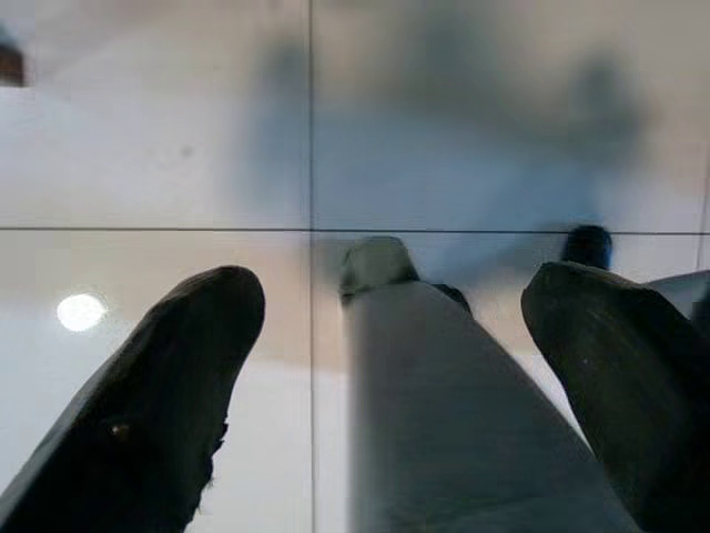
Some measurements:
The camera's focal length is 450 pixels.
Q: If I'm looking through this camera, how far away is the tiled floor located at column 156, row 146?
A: 554 millimeters
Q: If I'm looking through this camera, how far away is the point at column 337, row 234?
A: 581 millimeters
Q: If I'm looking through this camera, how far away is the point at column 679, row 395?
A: 61 millimeters
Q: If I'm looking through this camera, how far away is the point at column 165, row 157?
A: 556 millimeters
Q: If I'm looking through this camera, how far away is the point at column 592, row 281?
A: 81 millimeters
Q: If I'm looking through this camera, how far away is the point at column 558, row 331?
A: 91 millimeters
